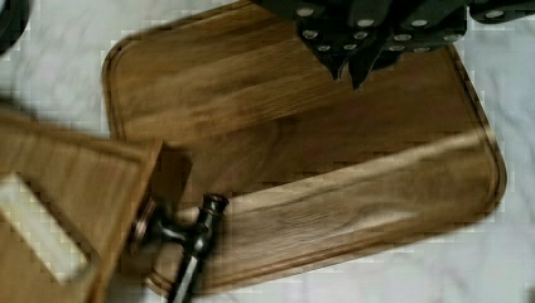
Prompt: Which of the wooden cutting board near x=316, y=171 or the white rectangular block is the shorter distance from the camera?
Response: The white rectangular block.

